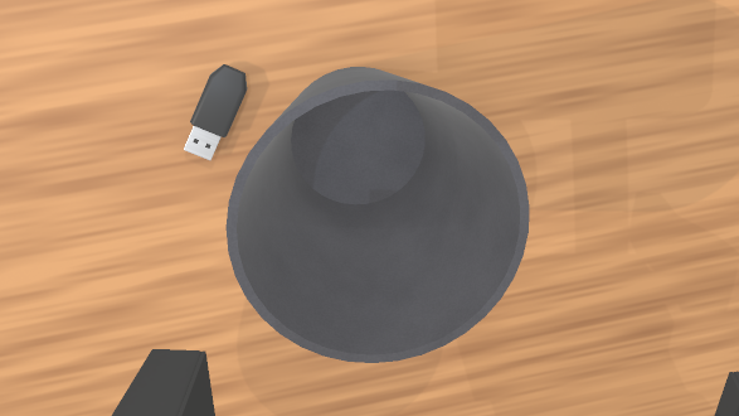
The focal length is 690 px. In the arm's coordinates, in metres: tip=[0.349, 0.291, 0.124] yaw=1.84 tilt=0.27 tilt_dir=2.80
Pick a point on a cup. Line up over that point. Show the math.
Cup: pixel (377, 218)
Where the gripper would land: (364, 113)
Offset right in the picture ≈ 0.005 m
Offset up in the picture ≈ -0.043 m
Picture right, in the arm's axes = (cos(yaw), sin(yaw)) = (cos(1.84), sin(1.84)) = (-0.266, 0.964)
Picture up, in the arm's axes = (-sin(yaw), cos(yaw)) = (-0.964, -0.266)
Move = offset right × picture right + offset up × picture up = 0.005 × (-0.266, 0.964) + (-0.043) × (-0.964, -0.266) = (0.040, 0.016) m
Goal = tip + move = (0.349, 0.291) + (0.040, 0.016) = (0.389, 0.307) m
Length of the move = √(0.040² + 0.016²) = 0.043 m
Already lined up (within 0.02 m)? 0.043 ≥ 0.02, so no
